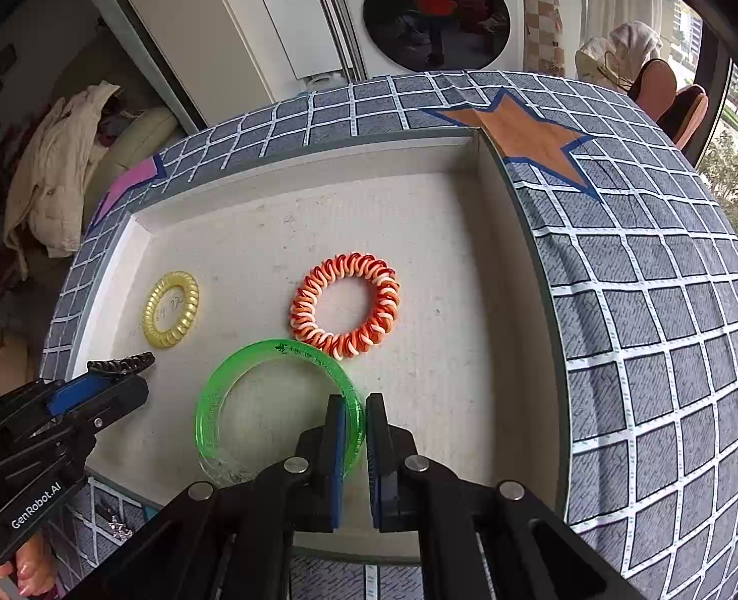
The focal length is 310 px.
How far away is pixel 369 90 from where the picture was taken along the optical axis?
0.271 metres

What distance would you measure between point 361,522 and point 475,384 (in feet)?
0.257

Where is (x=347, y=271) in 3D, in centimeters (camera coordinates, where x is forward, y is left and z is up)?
(15.5, 1.1, 1.4)

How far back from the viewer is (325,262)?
6.28 inches

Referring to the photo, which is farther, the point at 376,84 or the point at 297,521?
the point at 376,84

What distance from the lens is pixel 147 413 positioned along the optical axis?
0.487ft

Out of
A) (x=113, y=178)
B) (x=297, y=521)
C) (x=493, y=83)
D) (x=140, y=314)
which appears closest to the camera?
(x=297, y=521)

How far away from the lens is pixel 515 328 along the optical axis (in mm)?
130

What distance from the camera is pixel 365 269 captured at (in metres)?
0.152

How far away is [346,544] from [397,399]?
0.069m

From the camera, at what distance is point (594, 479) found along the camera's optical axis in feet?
0.314

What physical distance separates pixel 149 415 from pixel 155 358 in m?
0.037

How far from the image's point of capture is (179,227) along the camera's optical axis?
0.222 meters

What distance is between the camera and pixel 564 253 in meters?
0.149

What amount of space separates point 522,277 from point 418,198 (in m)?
0.086

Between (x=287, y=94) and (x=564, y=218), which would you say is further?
(x=287, y=94)

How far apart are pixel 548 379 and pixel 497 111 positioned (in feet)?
0.791

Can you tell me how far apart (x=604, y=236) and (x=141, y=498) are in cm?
33.1

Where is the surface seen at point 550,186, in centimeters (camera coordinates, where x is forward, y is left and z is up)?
(17.5, -12.3, 7.9)

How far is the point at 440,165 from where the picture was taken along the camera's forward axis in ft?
0.608

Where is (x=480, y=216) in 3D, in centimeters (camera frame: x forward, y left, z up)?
(16.8, -6.5, 4.9)

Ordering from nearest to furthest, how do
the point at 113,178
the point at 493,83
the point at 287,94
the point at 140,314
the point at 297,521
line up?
the point at 297,521, the point at 140,314, the point at 493,83, the point at 113,178, the point at 287,94

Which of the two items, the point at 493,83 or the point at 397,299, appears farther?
the point at 493,83
